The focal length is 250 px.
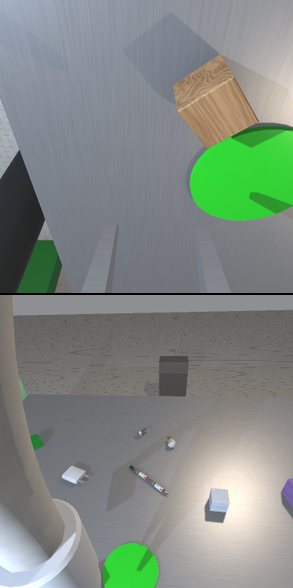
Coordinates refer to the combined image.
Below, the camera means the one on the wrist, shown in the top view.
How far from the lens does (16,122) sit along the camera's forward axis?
158mm

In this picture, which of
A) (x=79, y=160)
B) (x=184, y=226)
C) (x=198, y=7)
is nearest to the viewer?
(x=198, y=7)

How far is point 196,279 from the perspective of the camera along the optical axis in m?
0.290

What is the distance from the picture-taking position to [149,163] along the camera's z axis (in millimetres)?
177

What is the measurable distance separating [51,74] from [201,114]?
0.083 meters

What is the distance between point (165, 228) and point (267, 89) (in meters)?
0.146

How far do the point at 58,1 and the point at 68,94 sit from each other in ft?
0.154

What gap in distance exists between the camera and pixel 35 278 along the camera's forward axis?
1.193 meters

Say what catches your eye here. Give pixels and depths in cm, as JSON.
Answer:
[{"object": "cube", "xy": [213, 103], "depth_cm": 11.4}, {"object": "coaster", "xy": [256, 173], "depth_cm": 17.6}]

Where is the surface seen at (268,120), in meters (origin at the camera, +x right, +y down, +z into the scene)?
(0.076, -0.016, 0.153)

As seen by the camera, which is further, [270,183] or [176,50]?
[270,183]

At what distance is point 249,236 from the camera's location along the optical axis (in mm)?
234

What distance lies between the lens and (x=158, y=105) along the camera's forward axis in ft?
0.487

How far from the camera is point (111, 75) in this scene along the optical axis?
0.137m

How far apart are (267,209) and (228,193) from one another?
41mm

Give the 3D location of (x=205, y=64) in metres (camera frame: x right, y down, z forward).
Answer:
(0.031, -0.043, 0.131)

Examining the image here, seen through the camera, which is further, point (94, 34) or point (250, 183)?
point (250, 183)

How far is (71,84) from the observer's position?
0.141 meters
